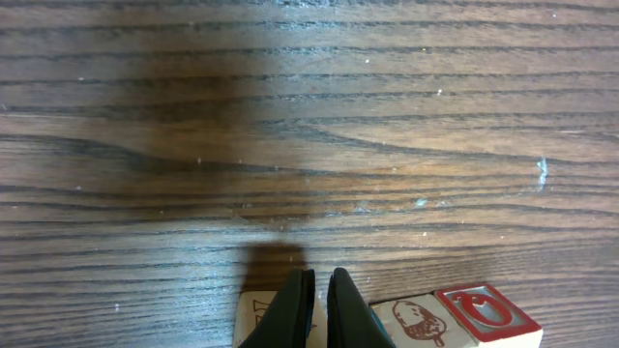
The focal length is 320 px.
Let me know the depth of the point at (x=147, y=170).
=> 9.4 centimeters
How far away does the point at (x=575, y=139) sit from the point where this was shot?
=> 13.2 centimeters
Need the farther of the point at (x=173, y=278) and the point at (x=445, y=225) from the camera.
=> The point at (x=445, y=225)
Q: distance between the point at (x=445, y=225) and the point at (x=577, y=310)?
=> 11.4 centimeters
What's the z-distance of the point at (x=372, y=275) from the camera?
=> 12.8 centimeters
